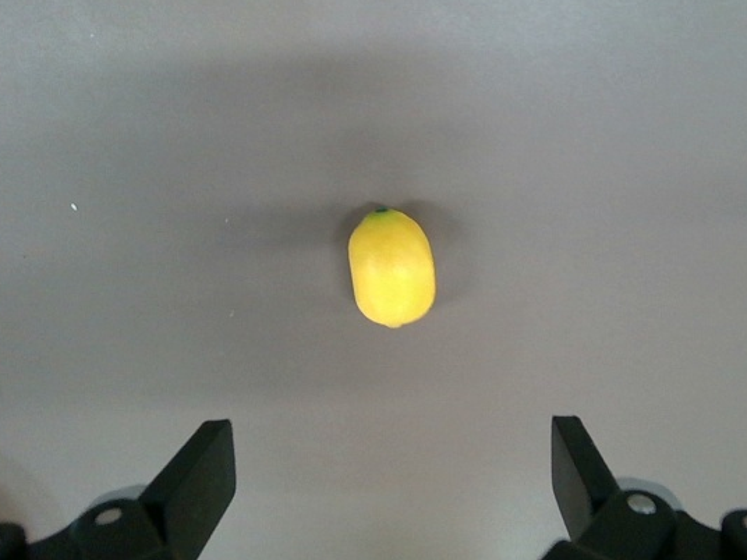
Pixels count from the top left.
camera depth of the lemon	372 millimetres
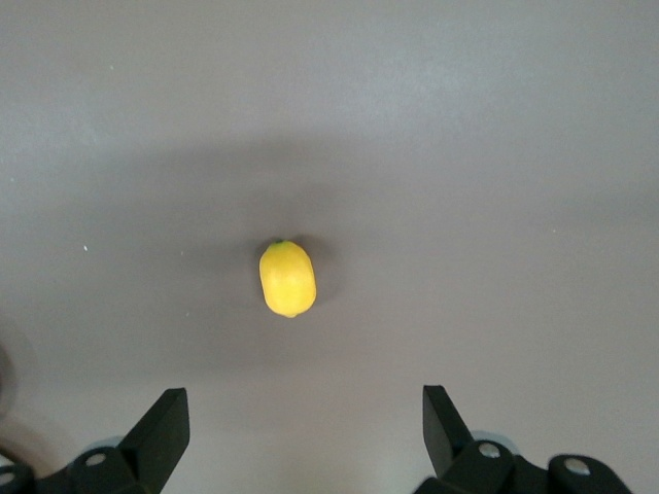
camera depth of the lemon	434 millimetres
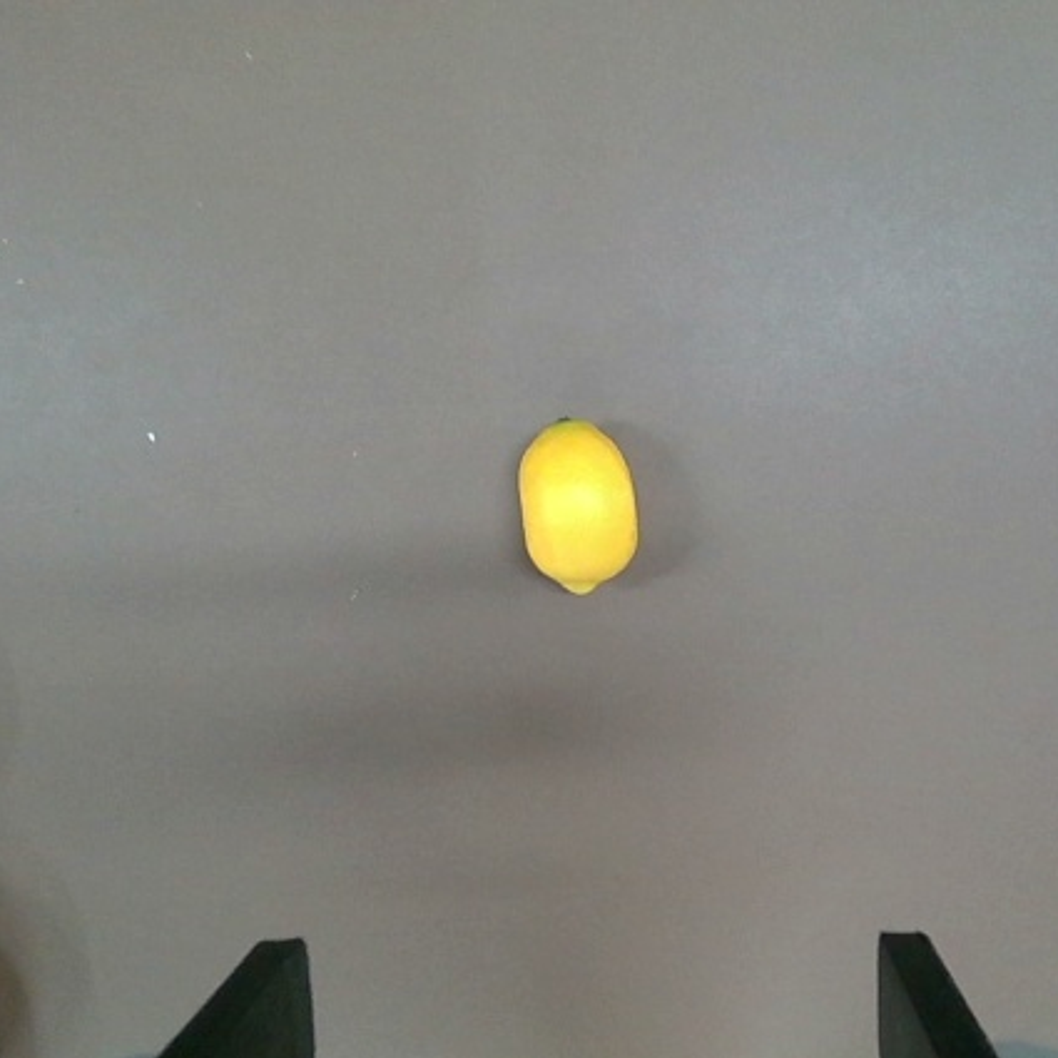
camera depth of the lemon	491 millimetres
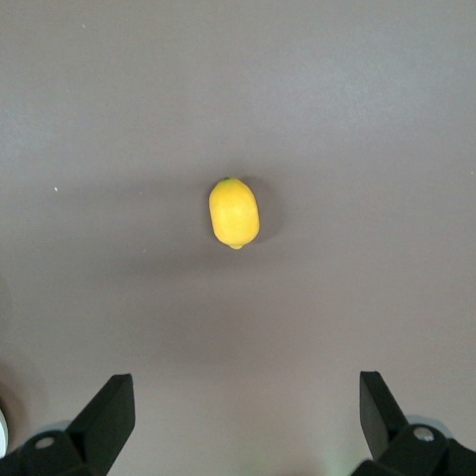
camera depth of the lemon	472 millimetres
